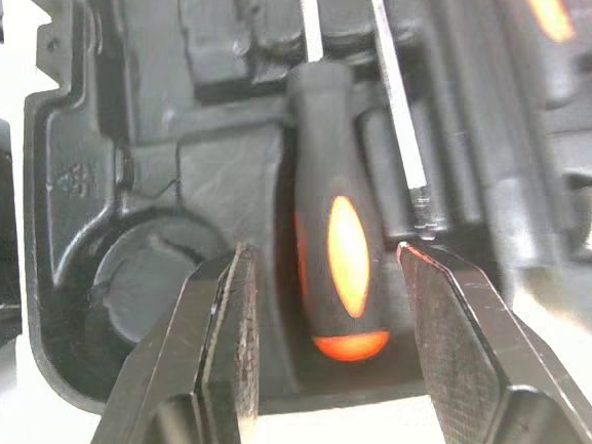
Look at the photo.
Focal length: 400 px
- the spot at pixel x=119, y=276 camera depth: 12.9 centimetres
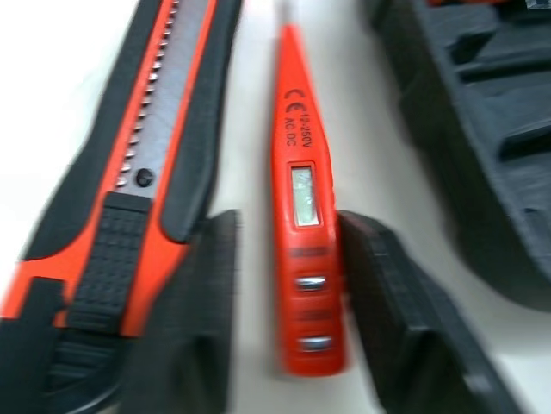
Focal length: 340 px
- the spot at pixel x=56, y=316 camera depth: 8.0 centimetres
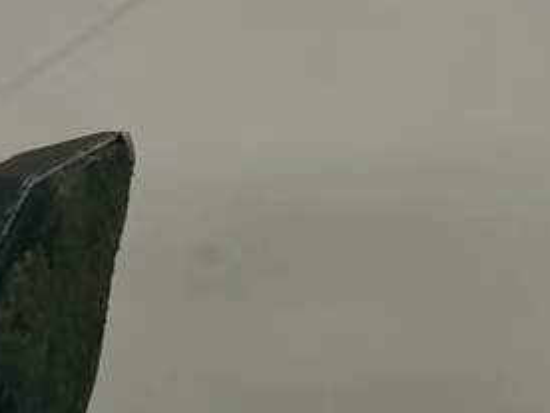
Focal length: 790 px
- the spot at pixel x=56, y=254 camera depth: 7.7 centimetres
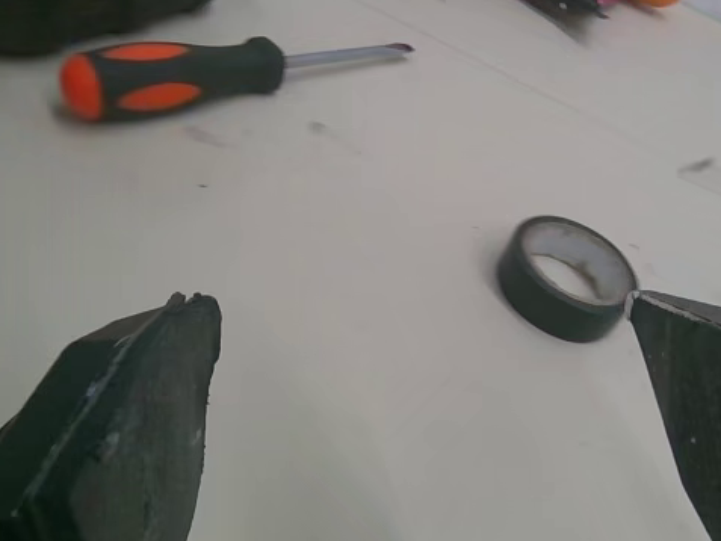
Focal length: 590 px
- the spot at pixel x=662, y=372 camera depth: 8.9 centimetres
